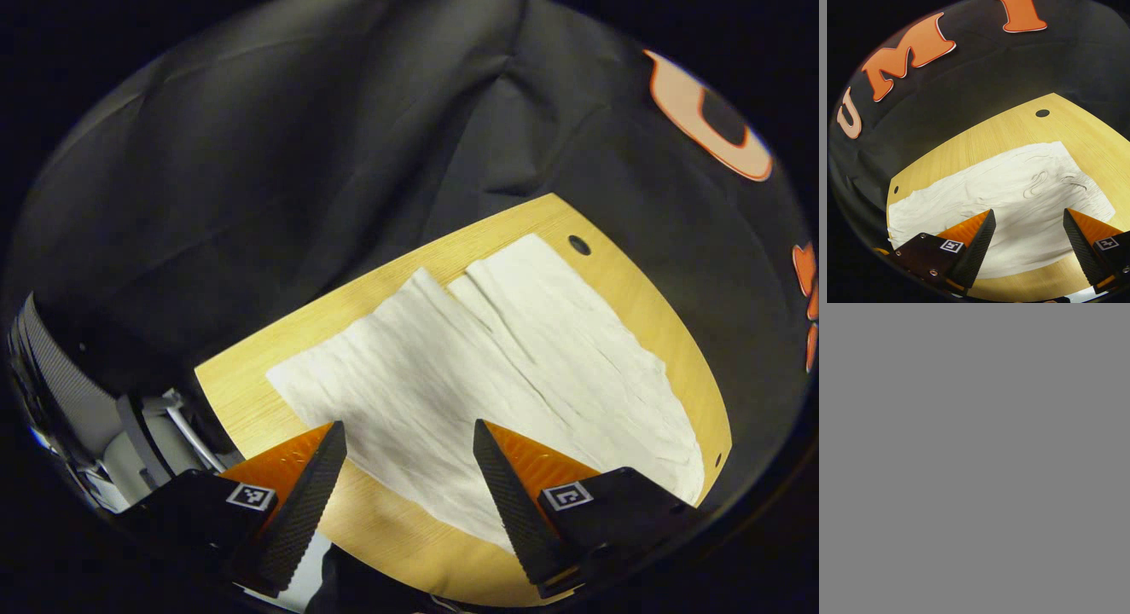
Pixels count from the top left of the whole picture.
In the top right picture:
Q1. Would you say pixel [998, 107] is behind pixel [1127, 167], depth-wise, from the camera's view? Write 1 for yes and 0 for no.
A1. 1

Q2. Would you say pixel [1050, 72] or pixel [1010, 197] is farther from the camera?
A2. pixel [1050, 72]

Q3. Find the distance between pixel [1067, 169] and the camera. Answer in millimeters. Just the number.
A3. 249

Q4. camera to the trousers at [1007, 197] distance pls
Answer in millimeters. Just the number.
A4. 289

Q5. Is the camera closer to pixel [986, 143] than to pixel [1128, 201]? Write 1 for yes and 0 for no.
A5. 0

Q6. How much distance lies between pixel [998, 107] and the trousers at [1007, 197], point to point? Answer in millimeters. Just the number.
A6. 424

